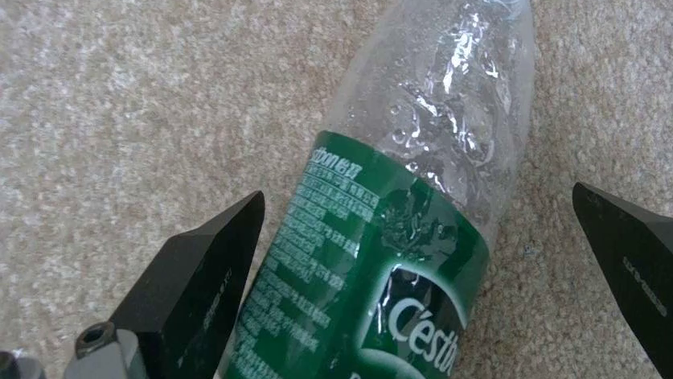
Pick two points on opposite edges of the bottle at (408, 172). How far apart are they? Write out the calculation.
Physical size: about 5.3 cm
Opposite edges: (317, 137), (503, 210)
Size in pixels = sqrt((503 - 317)^2 + (210 - 137)^2) = 200 px
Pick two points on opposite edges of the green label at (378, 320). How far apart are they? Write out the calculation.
Physical size: about 5.0 cm
Opposite edges: (260, 268), (457, 355)
Size in pixels = sqrt((457 - 260)^2 + (355 - 268)^2) = 215 px
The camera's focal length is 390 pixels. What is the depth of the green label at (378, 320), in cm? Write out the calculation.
Depth = focal length * physical size / size in pixels = 390 * 5.0 / 215 = 9.1 cm
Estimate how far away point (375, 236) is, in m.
0.086
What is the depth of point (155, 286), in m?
0.083
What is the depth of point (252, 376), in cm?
8.4
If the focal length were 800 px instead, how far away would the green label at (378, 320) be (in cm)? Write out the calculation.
Depth = focal length * physical size / size in pixels = 800 * 5.0 / 215 = 18.6 cm
